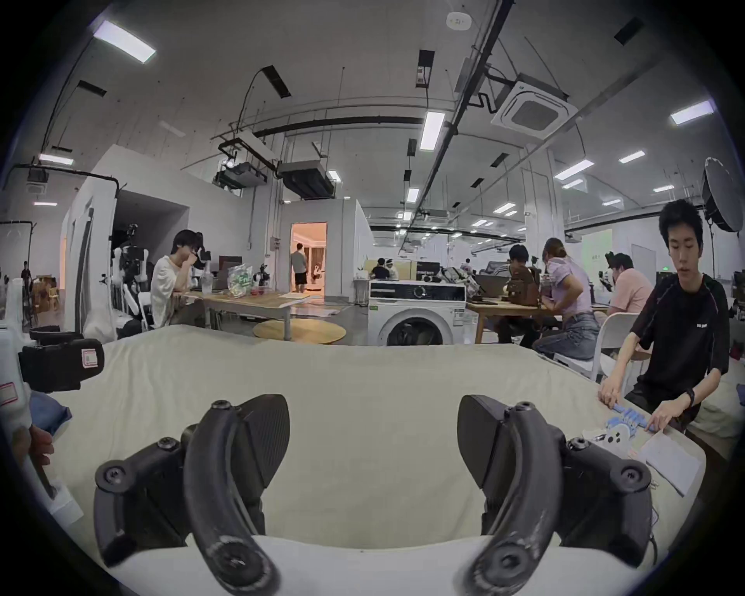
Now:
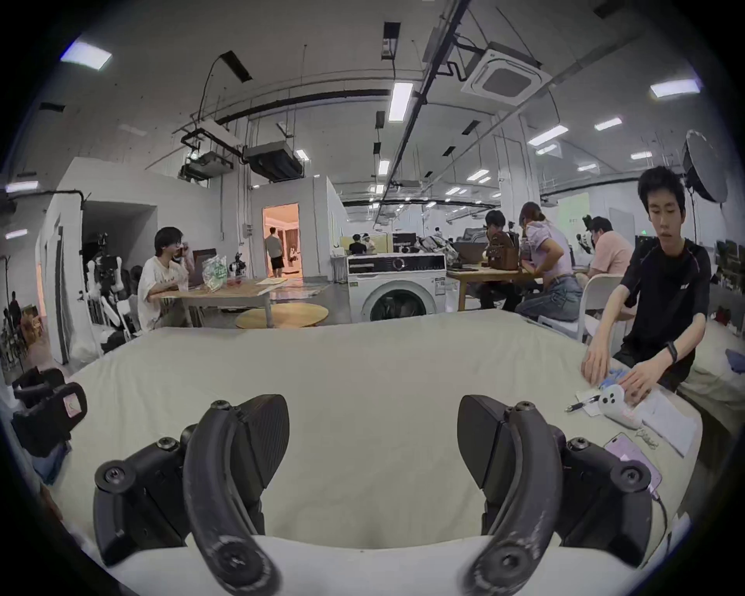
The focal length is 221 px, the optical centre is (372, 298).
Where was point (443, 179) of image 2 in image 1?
[470, 210]
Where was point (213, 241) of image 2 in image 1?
[241, 250]
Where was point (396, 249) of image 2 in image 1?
[418, 277]
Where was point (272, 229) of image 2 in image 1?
[299, 245]
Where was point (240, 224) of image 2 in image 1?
[268, 237]
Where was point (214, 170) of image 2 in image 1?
[248, 181]
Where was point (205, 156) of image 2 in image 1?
[241, 165]
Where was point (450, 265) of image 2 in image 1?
[470, 297]
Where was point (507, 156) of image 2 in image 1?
[533, 190]
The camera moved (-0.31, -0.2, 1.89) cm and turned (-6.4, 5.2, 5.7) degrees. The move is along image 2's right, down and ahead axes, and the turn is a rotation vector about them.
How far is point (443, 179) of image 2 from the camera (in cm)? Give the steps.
Same point in image 1: (470, 210)
Lens distortion: too large to triangulate
Depth by eye ≈ 749.6 cm
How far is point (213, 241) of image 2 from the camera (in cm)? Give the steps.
Same point in image 1: (241, 250)
Lens distortion: too large to triangulate
Depth by eye ≈ 481.4 cm
